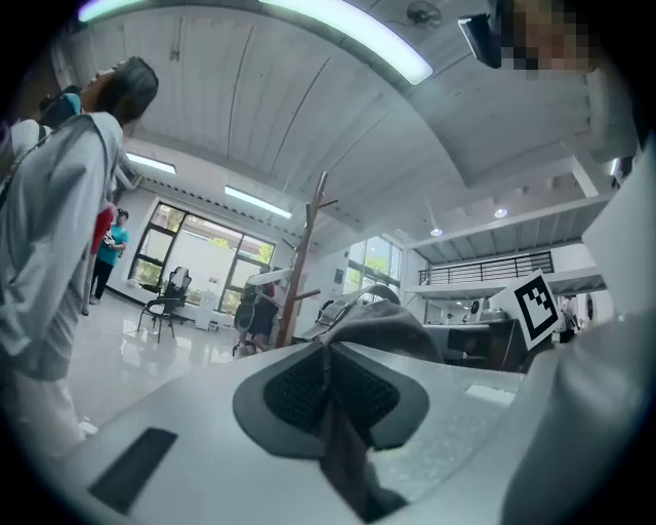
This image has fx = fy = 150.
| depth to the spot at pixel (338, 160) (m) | 1.77 |
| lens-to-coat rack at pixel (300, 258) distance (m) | 0.56 |
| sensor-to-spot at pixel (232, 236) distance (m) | 3.64 |
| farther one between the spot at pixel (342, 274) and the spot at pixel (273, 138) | spot at pixel (342, 274) |
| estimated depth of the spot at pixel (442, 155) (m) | 1.18 |
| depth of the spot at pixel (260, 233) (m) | 3.83 |
